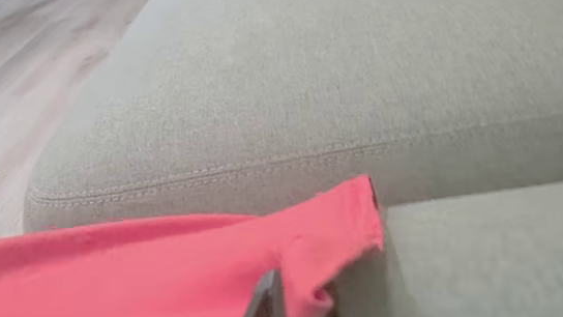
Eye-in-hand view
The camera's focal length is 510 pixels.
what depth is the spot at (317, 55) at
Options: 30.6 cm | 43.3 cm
43.3 cm
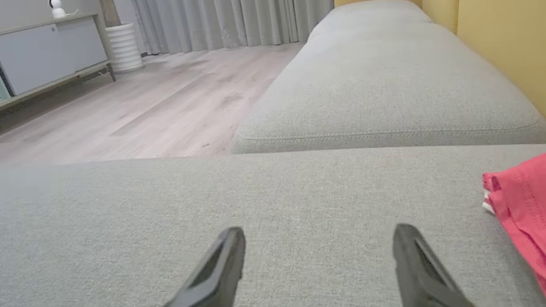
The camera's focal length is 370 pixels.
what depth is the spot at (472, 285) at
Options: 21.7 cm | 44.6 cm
21.7 cm
